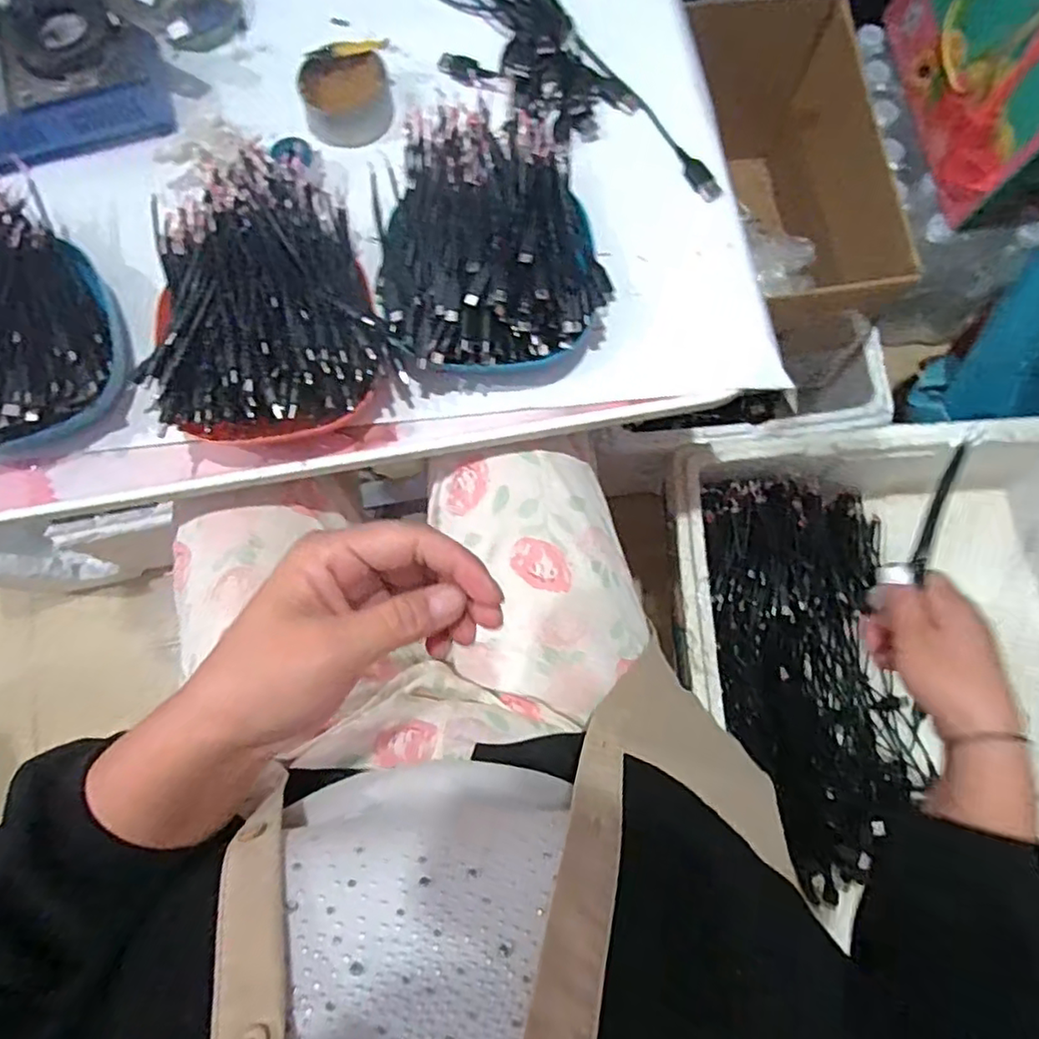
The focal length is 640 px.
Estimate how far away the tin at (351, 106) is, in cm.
47.1
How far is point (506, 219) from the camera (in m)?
0.387
